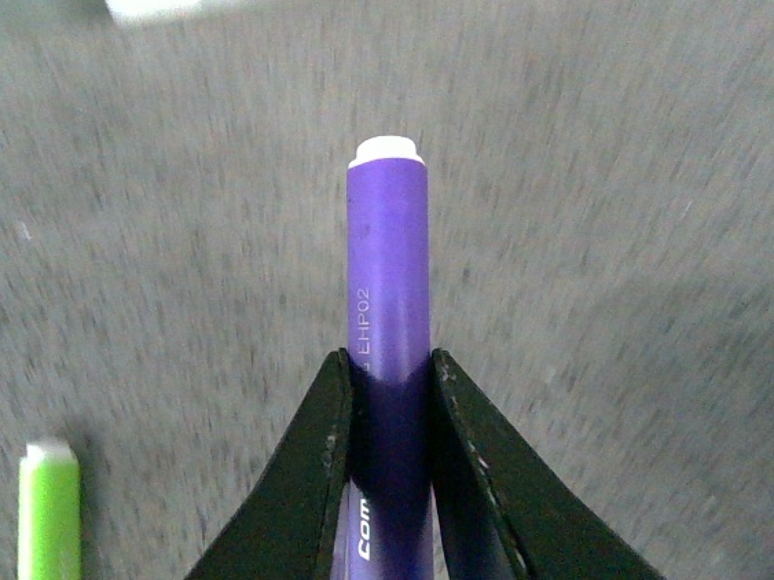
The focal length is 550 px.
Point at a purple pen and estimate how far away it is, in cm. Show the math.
Pixel: (387, 191)
Opposite edges: (351, 358), (428, 358)
Apparent size = 428 - 351 = 77 px
Actual size ~ 1.3 cm
Depth = focal length * actual size / apparent size = 550 * 1.3 / 77 = 9.3 cm
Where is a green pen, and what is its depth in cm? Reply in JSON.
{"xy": [48, 466], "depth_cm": 16.1}
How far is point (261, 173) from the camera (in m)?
0.211
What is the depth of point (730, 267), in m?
0.197
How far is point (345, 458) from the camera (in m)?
0.071
